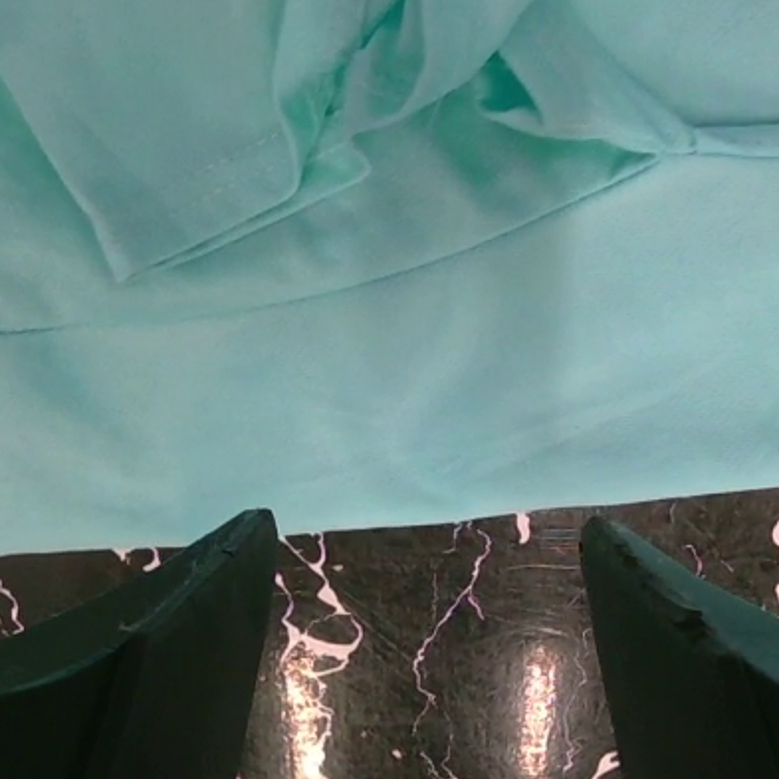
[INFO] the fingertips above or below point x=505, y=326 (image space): Below.
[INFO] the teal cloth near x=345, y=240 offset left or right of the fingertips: 2.2 centimetres left.
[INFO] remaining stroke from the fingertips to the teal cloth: 8.3 centimetres.
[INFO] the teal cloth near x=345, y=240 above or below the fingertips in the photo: Above.
